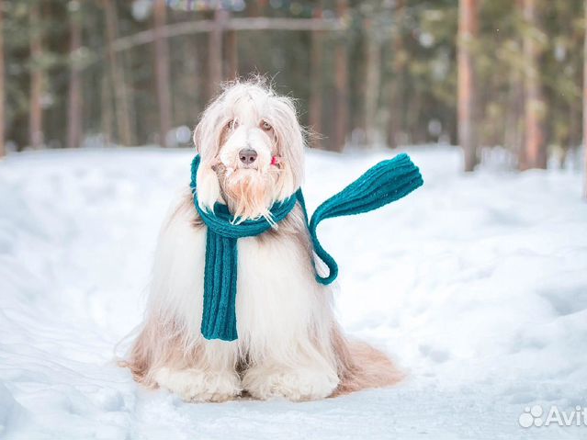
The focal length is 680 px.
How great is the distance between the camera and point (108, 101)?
2285 centimetres

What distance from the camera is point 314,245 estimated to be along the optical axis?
357 cm

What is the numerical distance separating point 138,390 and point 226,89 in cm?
158

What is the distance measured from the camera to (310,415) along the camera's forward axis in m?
3.07

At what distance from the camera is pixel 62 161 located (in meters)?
12.2

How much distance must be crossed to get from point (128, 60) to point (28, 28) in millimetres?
7578

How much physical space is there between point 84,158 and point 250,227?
10.2 m

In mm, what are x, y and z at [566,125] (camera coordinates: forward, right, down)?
(12519, 4971, -1724)

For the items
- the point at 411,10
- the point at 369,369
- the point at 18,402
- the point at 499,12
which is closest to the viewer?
the point at 18,402

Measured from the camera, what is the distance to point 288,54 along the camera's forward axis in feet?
79.4

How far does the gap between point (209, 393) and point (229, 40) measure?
52.5 feet

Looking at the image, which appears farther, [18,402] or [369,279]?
[369,279]

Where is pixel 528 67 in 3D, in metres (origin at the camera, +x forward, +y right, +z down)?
(10.75, 3.68, -2.39)

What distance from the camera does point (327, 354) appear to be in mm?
3567

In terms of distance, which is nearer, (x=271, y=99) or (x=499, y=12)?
(x=271, y=99)

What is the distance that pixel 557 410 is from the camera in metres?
3.00

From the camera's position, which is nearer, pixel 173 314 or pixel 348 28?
pixel 173 314

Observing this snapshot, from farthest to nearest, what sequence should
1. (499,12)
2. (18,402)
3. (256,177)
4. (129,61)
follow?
(129,61) > (499,12) > (256,177) > (18,402)

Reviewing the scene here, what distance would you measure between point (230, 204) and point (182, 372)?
0.87m

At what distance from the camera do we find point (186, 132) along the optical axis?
25.5 metres

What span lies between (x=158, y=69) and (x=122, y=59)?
5048mm

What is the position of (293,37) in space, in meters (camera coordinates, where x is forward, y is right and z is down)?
(24.02, 0.00, -6.42)

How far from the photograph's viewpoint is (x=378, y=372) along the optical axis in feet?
12.4
